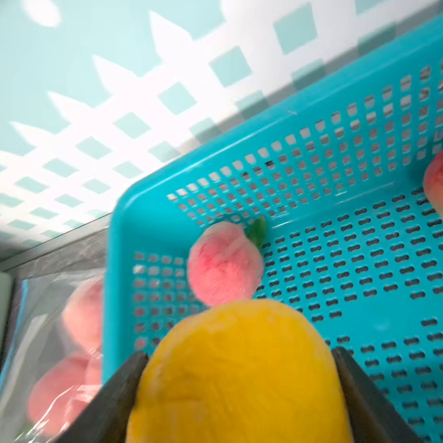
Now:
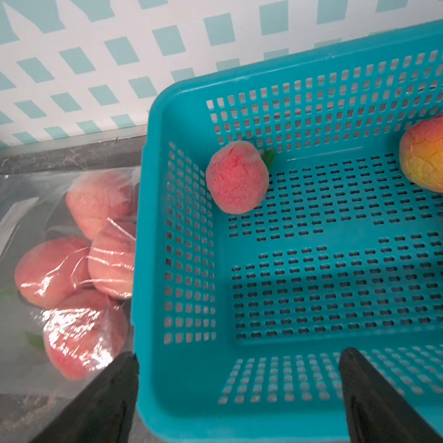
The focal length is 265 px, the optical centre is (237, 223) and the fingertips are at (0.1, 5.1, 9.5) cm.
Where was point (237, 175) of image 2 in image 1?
[213, 278]
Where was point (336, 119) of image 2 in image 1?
[330, 169]
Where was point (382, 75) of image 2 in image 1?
[374, 109]
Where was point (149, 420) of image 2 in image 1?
out of view
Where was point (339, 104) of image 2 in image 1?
[326, 154]
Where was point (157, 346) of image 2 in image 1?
out of view
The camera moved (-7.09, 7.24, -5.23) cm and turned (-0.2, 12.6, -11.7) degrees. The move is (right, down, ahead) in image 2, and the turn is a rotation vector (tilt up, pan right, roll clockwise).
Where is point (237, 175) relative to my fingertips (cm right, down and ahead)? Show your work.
Same point in image 1: (213, 278)
Lens distortion: small
Corrected for the turn = (213, 278) rotated by (0.2, -12.6, 11.7) degrees = (141, 267)
Parallax in x = 141 - 237 = -96 px
Pixels from centre = 141 - 237 = -96 px
Depth = (focal length × move right - pixels from centre × move ahead) / parallax = (265 × (-7.09) - (-96) × (-5.23)) / (-96) = (-1878.85 - 502.08) / (-96) = -2380.93 / (-96) = 24.8 cm
Right of the camera ≈ 0.0 cm
Down from the camera ≈ -4.3 cm
From the fingertips = (right, down, depth) - fingertips = (0.0, -4.3, 24.8) - (0.1, 5.1, 9.5) = (-0.1, -9.4, 15.3) cm
Between the fingers? no
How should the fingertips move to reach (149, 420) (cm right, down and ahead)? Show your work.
Same point in image 1: out of view, so can't triangulate
Depth by eye ≈ 15.7 cm
Right of the camera ≈ -5.2 cm
Down from the camera ≈ 10.9 cm
From the fingertips = (right, down, depth) - fingertips = (-5.2, 10.9, 15.7) - (0.1, 5.1, 9.5) = (-5.3, 5.8, 6.2) cm
Between the fingers? no
